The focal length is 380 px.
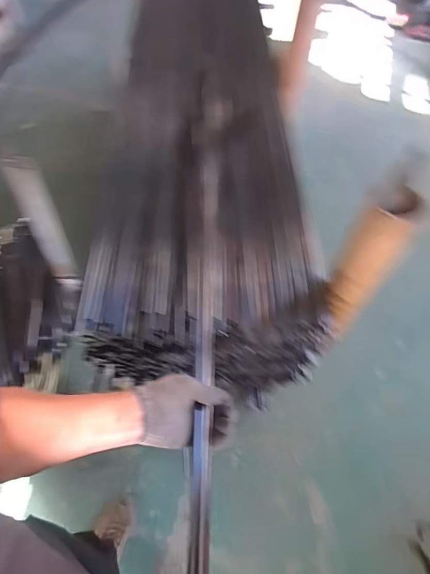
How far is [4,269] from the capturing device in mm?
840

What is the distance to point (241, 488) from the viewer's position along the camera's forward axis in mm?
1293

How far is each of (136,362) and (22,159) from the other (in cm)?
50.1

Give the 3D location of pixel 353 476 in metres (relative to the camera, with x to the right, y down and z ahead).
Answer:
(0.500, 0.688, 1.366)

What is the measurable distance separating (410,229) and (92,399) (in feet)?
1.82

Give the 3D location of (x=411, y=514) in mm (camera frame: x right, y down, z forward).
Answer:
(650, 755, 1252)

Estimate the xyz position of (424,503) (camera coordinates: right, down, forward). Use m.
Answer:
(0.707, 0.733, 1.280)

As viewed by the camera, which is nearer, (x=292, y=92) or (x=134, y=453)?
(x=134, y=453)

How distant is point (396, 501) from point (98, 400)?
1.26 metres

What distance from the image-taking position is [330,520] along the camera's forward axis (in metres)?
1.25

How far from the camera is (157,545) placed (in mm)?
1187

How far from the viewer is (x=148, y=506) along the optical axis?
127.2 centimetres

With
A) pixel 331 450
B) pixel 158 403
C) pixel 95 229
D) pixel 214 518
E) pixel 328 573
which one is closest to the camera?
pixel 158 403

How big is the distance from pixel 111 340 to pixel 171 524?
31.27 inches

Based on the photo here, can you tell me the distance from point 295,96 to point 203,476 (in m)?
1.47

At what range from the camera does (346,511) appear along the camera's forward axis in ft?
4.19

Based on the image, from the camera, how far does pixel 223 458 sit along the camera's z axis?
52.12 inches

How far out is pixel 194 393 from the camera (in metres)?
0.56

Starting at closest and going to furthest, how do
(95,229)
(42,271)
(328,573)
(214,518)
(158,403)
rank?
1. (158,403)
2. (42,271)
3. (328,573)
4. (214,518)
5. (95,229)

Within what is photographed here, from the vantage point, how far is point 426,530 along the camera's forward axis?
119.3 centimetres

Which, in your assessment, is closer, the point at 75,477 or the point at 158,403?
the point at 158,403

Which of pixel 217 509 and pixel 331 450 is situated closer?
pixel 217 509

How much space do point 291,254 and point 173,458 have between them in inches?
34.54
